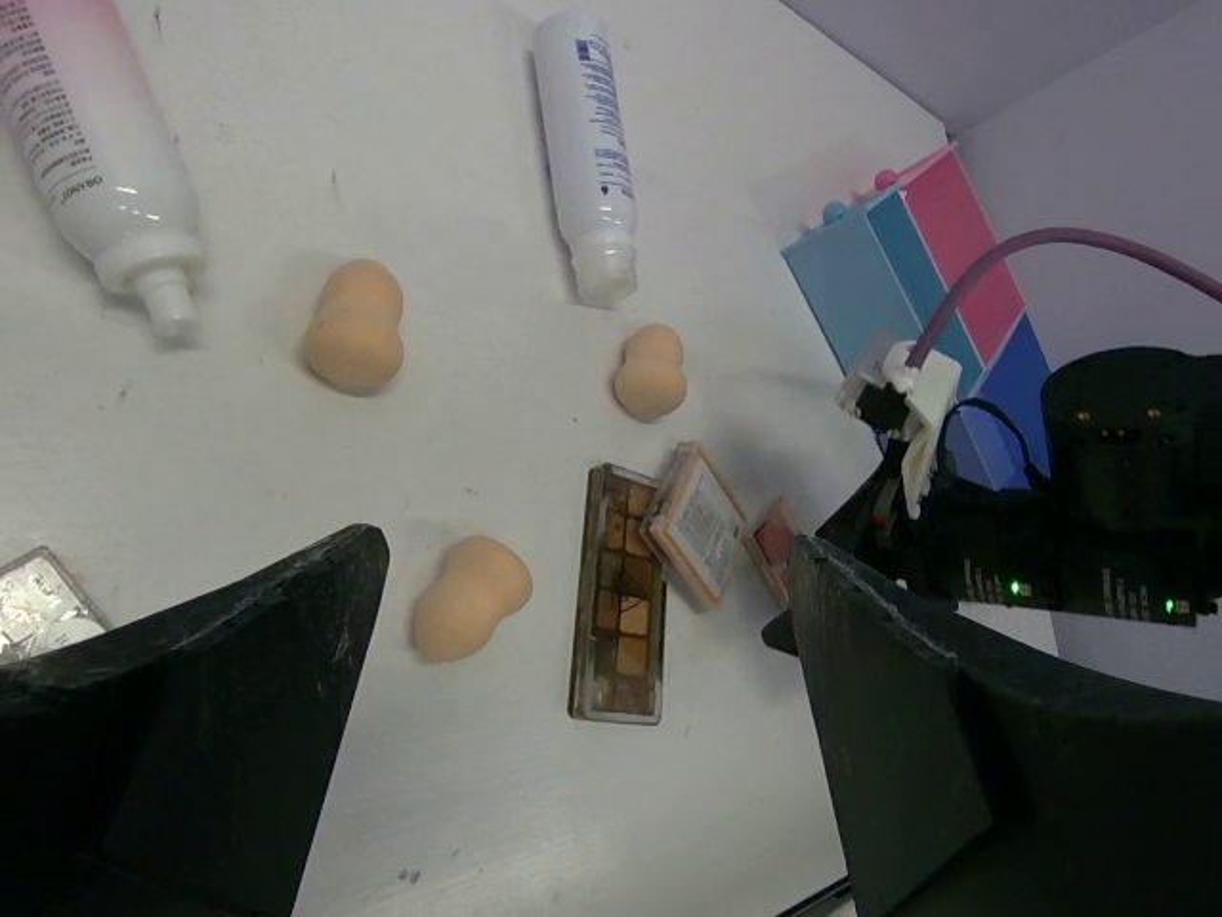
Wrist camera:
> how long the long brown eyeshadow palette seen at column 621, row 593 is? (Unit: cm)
12.6 centimetres.
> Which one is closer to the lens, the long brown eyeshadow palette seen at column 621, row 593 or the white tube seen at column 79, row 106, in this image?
The white tube.
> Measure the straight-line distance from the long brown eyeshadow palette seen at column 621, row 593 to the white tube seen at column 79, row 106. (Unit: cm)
29.3 centimetres.
